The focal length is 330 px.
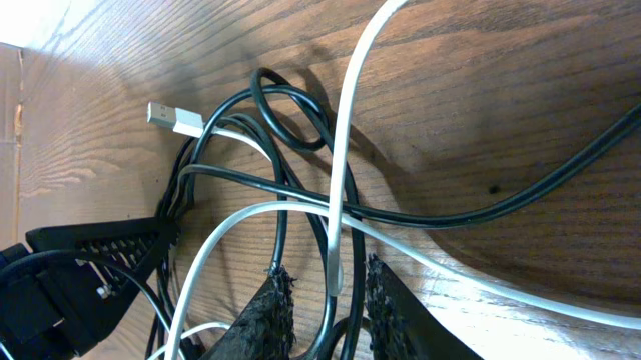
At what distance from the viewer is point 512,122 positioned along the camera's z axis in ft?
0.362

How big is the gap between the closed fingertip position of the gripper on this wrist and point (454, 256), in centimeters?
5.8

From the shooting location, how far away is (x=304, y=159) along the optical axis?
17.0 centimetres

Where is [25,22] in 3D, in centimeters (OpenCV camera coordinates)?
(-58.5, -31.3, 64.7)

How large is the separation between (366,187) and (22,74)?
3.012 feet

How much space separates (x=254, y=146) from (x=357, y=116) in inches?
2.51

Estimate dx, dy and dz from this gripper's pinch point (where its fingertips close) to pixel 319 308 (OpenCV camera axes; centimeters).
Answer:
(0.1, 3.0, 6.6)

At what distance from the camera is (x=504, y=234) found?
111mm

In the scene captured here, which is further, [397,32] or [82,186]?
[82,186]

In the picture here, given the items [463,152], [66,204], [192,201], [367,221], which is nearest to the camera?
[463,152]

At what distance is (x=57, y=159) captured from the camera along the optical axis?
49.6 cm

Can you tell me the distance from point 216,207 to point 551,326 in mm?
187

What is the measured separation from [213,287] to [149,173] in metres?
0.130

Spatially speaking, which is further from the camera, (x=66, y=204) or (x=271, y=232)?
(x=66, y=204)

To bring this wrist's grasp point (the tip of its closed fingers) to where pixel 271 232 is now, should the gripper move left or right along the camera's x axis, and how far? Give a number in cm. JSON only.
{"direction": "left", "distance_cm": 2.6}

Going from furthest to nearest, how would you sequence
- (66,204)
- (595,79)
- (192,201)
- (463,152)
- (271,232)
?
1. (66,204)
2. (192,201)
3. (271,232)
4. (463,152)
5. (595,79)

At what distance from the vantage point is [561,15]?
10.3cm

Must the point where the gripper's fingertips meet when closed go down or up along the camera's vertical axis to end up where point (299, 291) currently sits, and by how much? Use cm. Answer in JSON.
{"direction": "down", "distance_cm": 2.4}

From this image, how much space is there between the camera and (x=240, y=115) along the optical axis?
0.184m

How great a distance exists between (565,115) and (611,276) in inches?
1.95

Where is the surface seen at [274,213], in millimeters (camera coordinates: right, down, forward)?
(-24, 20, 183)

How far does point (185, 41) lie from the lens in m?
0.254

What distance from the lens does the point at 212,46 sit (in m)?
0.230

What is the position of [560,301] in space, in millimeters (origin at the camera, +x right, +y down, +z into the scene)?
(76, 38, 100)

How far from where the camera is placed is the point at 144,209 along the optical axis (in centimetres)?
29.2

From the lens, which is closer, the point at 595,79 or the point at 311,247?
the point at 595,79
